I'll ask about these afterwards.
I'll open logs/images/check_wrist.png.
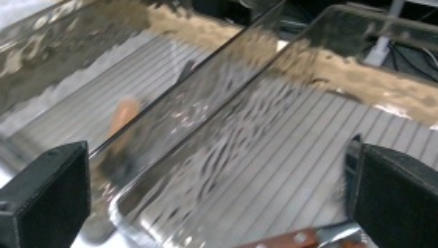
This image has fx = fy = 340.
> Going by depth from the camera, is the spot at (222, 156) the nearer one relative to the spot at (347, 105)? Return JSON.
{"result": true}
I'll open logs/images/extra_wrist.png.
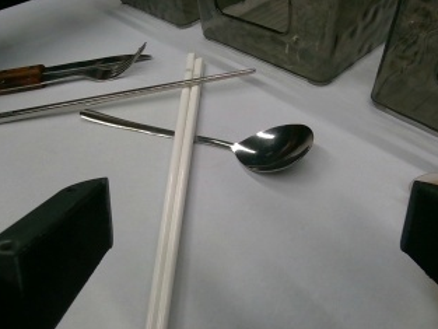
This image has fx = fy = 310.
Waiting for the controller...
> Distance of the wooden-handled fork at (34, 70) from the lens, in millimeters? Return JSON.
{"result_mm": 290}
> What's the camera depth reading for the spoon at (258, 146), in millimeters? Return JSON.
{"result_mm": 178}
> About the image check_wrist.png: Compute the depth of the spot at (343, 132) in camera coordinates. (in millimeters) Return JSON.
{"result_mm": 296}
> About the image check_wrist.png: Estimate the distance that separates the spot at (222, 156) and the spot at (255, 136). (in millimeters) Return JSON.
{"result_mm": 51}
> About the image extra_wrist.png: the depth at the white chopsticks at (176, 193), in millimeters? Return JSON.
{"result_mm": 178}
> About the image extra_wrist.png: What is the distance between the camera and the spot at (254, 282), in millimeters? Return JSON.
{"result_mm": 138}
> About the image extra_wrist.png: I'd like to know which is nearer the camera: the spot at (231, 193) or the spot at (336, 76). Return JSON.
{"result": "spot at (231, 193)"}
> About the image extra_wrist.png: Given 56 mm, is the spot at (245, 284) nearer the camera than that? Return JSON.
{"result": false}
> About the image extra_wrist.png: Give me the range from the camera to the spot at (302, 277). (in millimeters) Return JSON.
{"result_mm": 136}
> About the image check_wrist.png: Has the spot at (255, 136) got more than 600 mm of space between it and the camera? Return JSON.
{"result": false}
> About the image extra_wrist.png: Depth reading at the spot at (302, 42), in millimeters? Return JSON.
{"result_mm": 216}
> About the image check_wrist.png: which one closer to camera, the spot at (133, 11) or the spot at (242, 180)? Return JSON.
{"result": "spot at (242, 180)"}
